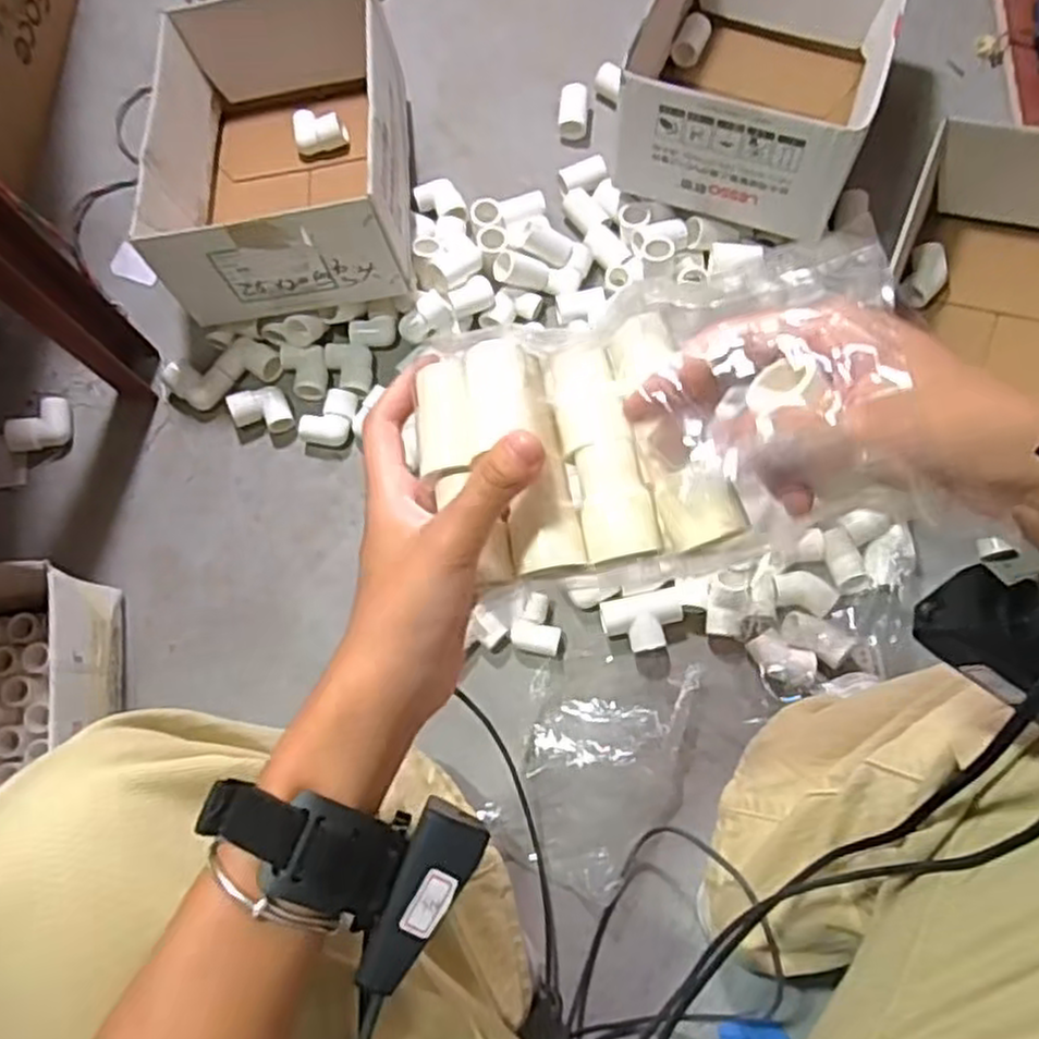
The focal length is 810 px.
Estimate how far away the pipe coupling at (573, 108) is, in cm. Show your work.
Edges: (573, 82), (573, 142)
True span ≈ 6.6 cm
Apparent span = 142 - 82 = 60 px
Distance = focal length · true span / apparent span = 810 · 6.6 / 60 = 89.1 cm
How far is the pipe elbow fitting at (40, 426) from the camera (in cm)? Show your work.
Edges: (3, 426), (73, 426)
True span ≈ 6.9 cm
Apparent span = 73 - 3 = 70 px
Distance = focal length · true span / apparent span = 810 · 6.9 / 70 = 79.8 cm
